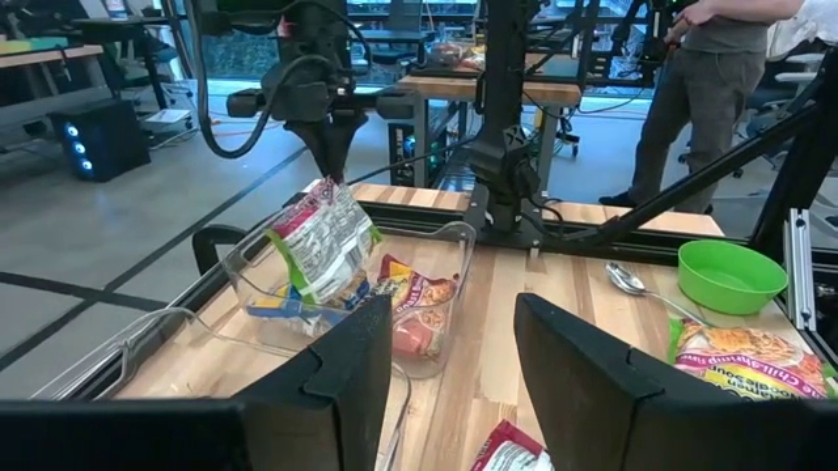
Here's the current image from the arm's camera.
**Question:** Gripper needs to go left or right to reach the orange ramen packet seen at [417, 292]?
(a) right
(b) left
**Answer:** (b)

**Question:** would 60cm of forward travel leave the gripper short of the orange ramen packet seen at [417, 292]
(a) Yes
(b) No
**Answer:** (b)

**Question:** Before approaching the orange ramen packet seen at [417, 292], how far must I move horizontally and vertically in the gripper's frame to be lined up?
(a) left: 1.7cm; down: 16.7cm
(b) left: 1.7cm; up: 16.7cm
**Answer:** (a)

